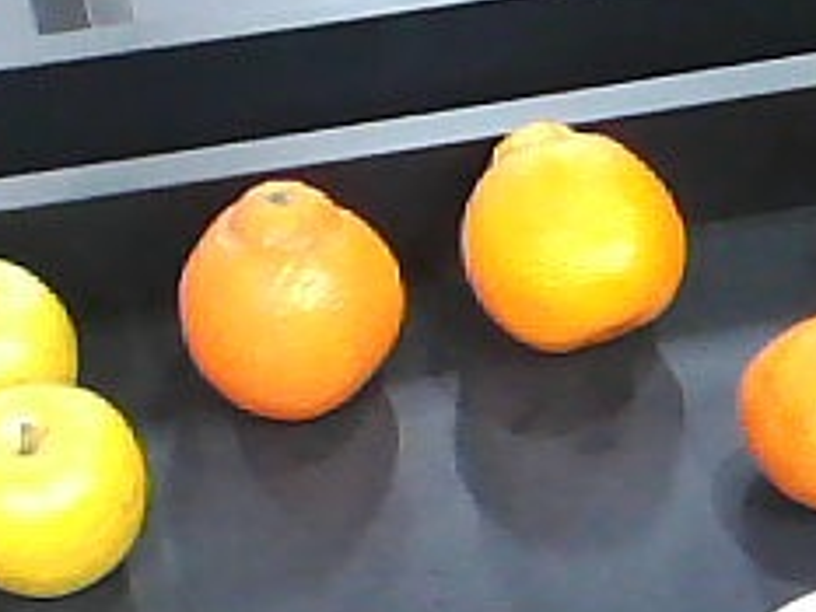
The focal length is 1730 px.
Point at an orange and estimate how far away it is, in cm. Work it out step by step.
Location: (572, 229)
Opposite edges: (490, 163), (649, 321)
Size in pixels = sqrt((649 - 490)^2 + (321 - 163)^2) = 224 px
True size ≈ 9.2 cm
Depth = focal length * true size / size in pixels = 1730 * 9.2 / 224 = 71.1 cm
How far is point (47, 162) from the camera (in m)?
0.83
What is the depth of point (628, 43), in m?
0.84
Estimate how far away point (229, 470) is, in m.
0.72
